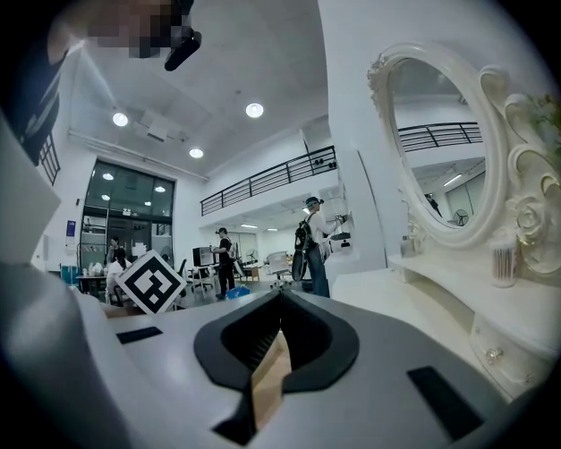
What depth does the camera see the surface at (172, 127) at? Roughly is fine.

Around 3.12 meters.

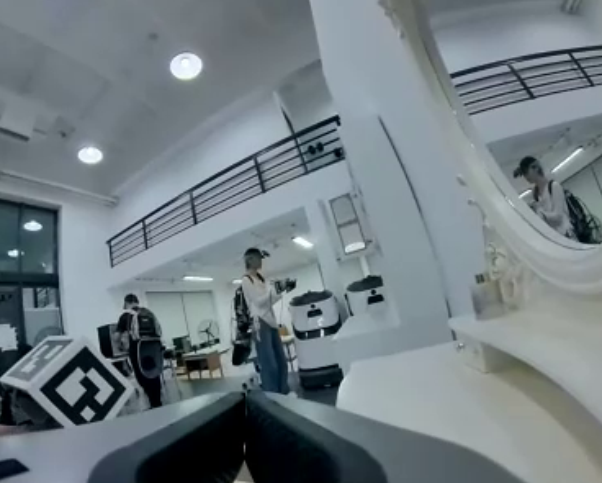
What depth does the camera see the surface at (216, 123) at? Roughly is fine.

Around 4.52 meters.

